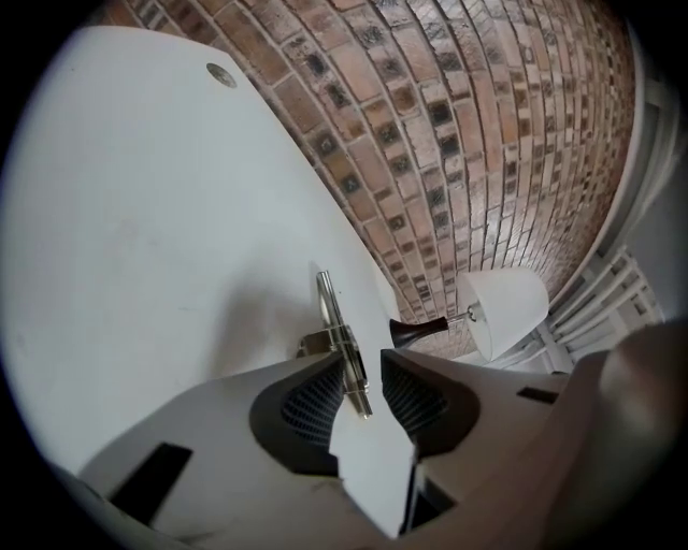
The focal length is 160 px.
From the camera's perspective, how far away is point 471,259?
536 millimetres

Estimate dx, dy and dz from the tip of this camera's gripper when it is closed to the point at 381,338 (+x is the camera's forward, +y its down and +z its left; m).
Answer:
(0.196, 0.086, -0.049)

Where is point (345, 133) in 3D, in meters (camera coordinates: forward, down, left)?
(0.254, -0.258, 0.013)

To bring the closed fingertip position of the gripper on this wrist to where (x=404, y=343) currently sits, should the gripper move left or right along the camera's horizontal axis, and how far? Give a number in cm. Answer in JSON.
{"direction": "right", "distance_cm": 11.7}

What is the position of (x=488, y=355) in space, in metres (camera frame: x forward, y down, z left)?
(0.244, 0.171, -0.270)

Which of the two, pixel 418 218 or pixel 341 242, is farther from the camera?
pixel 418 218

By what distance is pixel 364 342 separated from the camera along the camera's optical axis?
0.243 meters

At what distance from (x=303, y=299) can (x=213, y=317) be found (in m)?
0.086

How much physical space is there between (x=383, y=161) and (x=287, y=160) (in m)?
0.195

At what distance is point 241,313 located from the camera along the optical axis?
90 mm

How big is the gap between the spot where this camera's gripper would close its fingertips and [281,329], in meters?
0.064

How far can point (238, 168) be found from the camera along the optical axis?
4.61 inches

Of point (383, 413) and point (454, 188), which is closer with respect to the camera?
point (383, 413)

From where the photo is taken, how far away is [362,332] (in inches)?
9.76

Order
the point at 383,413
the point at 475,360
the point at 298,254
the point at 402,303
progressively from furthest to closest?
1. the point at 475,360
2. the point at 402,303
3. the point at 383,413
4. the point at 298,254

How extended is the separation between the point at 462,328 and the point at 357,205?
51.91 inches

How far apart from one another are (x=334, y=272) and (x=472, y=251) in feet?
1.759

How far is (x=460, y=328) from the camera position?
112.1 cm

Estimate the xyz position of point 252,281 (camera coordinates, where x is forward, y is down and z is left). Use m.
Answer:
(0.106, 0.009, 0.072)

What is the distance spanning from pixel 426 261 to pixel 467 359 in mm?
2942

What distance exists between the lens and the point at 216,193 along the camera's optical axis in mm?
93

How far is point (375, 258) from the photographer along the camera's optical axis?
0.504 m

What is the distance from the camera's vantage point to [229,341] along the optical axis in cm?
7.6

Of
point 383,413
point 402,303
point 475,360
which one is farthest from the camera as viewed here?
point 475,360

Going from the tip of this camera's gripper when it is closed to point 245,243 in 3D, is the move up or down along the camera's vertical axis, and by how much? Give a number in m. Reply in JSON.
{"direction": "up", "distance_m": 0.073}

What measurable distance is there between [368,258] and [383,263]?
116 millimetres

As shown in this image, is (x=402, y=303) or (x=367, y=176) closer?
(x=367, y=176)
